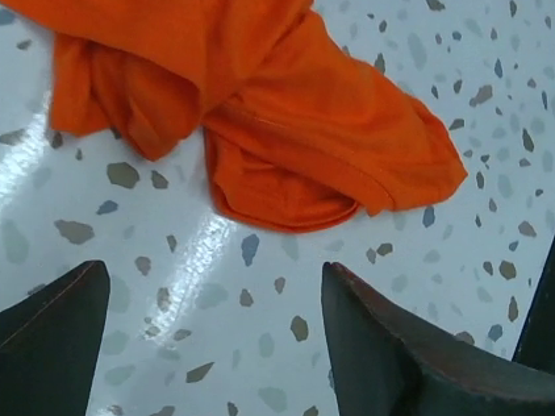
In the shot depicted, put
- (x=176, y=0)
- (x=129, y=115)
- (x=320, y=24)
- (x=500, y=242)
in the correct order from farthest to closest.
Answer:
(x=500, y=242) > (x=320, y=24) > (x=129, y=115) > (x=176, y=0)

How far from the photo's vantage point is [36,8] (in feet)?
0.851

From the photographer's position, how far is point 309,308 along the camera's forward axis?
0.333 metres

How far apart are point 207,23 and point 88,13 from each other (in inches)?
2.39

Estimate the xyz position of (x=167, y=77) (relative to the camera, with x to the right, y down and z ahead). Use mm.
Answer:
(-54, -64, 245)

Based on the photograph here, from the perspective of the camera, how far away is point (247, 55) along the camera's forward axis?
0.268 meters

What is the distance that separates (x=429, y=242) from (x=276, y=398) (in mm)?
157

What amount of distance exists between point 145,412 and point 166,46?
19.4cm

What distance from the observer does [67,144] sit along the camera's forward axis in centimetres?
27.0

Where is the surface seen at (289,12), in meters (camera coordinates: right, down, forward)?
(0.007, -0.108, 0.279)

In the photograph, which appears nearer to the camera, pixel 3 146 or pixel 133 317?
pixel 3 146

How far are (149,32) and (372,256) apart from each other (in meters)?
0.209

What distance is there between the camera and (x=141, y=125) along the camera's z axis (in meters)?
0.260

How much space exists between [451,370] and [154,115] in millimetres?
208

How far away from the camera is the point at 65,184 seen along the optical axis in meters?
0.268

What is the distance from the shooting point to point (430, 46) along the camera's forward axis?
1.310 ft

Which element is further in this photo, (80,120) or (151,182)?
(151,182)

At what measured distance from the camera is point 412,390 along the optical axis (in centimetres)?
7.8

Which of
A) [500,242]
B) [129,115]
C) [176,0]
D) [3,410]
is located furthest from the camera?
[500,242]

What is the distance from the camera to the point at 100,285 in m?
0.138

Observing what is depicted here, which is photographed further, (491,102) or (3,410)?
(491,102)

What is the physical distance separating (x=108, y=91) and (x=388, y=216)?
0.208 m

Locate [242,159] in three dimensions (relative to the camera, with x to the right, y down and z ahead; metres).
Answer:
(-0.021, -0.029, 0.304)
